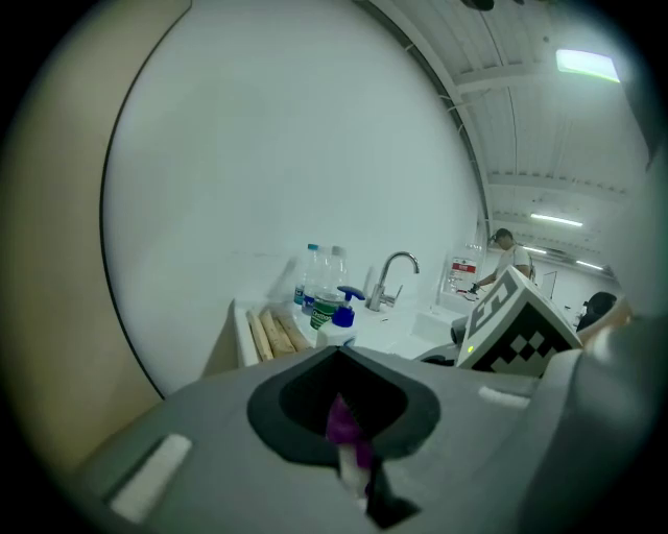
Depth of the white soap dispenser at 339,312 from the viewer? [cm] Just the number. 22.2
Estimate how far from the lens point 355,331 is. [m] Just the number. 0.231
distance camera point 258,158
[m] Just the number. 0.333
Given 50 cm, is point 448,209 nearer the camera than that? nope
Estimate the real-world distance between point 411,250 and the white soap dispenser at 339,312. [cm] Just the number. 76.4
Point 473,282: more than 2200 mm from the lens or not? nope
